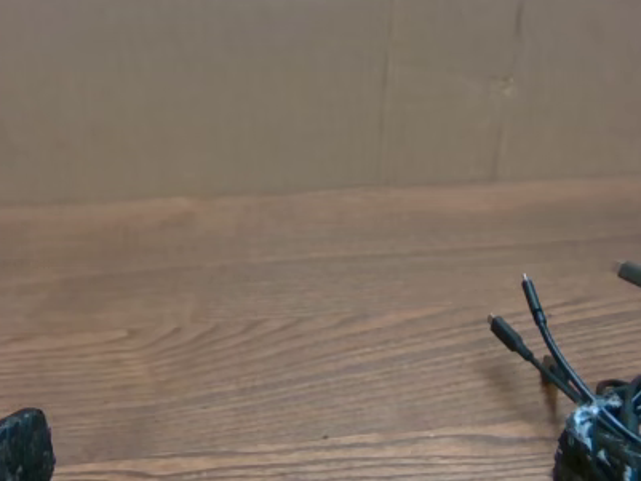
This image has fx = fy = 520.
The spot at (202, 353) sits 363 mm from the camera.
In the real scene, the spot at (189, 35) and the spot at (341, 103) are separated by 173 mm, point to point.
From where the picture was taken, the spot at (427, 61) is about 576 mm away.
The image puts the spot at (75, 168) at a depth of 565 mm.
